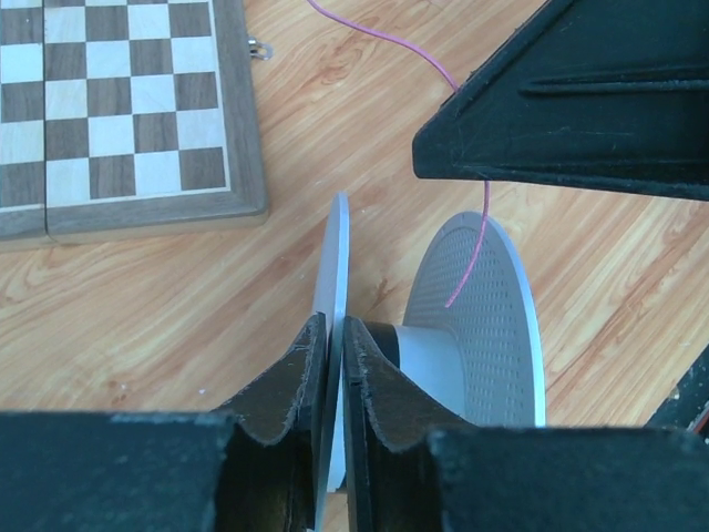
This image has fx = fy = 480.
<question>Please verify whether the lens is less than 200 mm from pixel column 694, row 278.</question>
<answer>No</answer>
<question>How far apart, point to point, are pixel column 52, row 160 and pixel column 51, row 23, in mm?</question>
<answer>Just about 109 mm.</answer>
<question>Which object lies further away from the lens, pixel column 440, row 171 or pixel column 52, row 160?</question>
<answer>I think pixel column 52, row 160.</answer>
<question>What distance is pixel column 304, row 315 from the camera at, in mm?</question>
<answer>Roughly 339 mm from the viewpoint.</answer>
